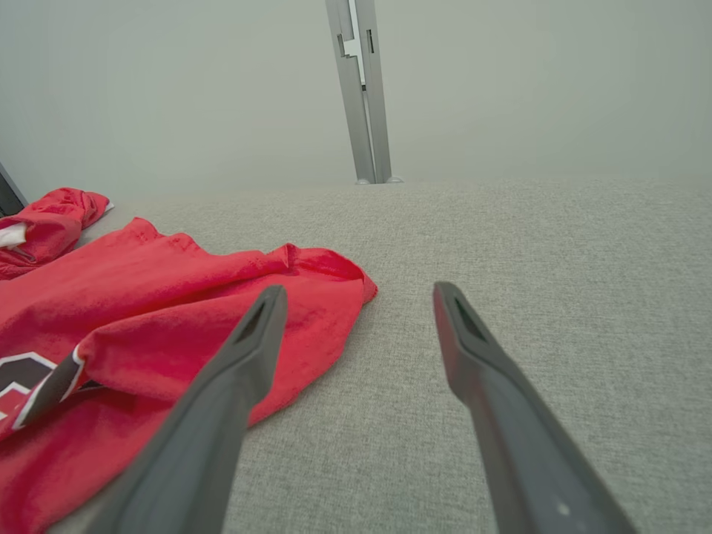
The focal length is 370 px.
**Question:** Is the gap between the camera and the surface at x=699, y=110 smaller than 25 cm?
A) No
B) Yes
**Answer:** A

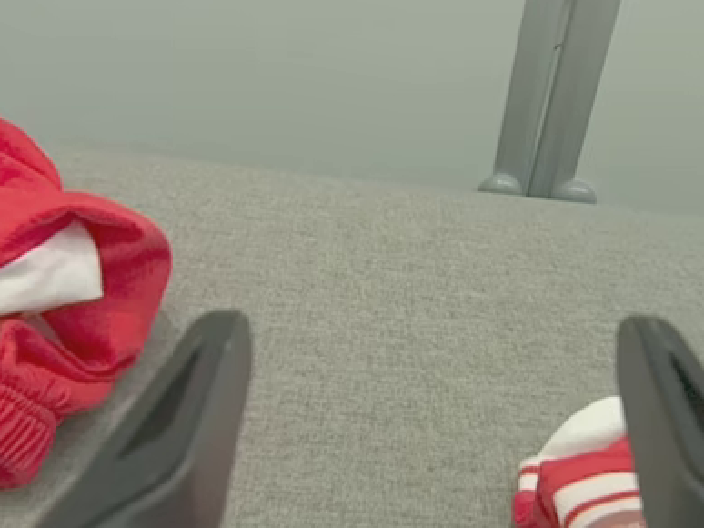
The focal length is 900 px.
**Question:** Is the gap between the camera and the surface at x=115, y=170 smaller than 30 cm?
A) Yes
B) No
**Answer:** B

